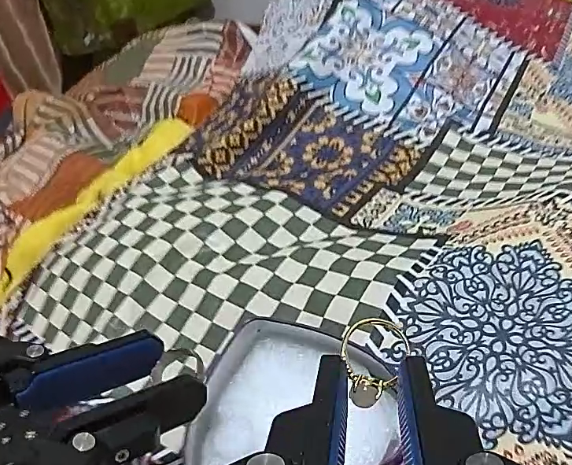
the point at column 568, row 420 camera depth - 6.6 inches
the patchwork cloth at column 537, row 245 depth value - 10.1 inches
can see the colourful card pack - no
